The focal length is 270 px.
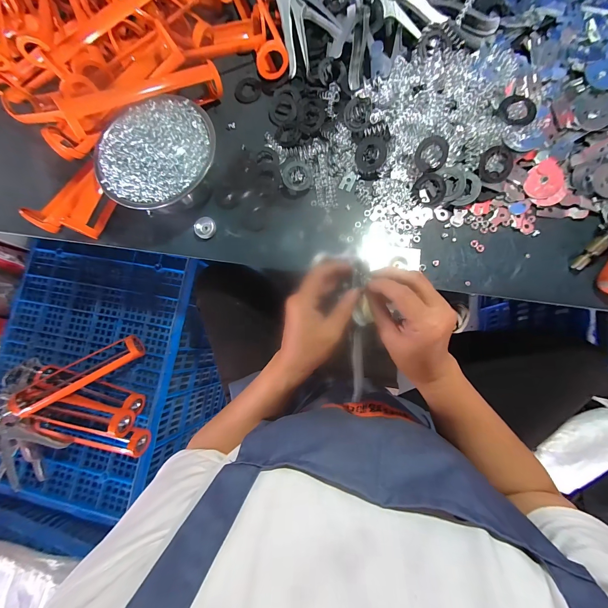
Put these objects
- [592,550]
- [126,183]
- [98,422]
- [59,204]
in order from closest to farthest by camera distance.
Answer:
[592,550], [126,183], [59,204], [98,422]

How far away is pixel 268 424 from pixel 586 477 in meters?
0.561

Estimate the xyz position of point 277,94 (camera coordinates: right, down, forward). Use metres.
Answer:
(-0.046, -0.367, 0.479)

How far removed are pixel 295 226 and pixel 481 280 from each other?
29.1cm

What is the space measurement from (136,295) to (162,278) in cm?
8.4

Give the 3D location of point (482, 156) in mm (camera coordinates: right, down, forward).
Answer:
(257, -212, 393)

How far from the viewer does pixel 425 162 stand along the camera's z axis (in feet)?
1.343

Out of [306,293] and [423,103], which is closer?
[306,293]

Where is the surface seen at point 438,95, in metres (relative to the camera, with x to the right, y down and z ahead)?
(0.191, -0.296, 0.388)

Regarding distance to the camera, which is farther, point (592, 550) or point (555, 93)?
point (555, 93)

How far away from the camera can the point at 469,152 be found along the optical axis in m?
0.406

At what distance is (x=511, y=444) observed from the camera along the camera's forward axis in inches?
12.01

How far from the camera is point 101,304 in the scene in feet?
2.175

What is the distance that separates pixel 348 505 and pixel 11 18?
92.4cm

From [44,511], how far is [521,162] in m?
1.185

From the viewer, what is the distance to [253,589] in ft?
0.523

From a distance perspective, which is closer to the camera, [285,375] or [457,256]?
[285,375]

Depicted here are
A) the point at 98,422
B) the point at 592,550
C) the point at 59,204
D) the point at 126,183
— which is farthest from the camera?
the point at 98,422

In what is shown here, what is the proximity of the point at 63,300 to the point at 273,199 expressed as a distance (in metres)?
0.620

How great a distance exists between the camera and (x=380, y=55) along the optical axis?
1.424 ft

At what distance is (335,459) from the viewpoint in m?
0.246

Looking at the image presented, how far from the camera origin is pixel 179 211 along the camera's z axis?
1.479 feet

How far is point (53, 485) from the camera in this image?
61.6 centimetres
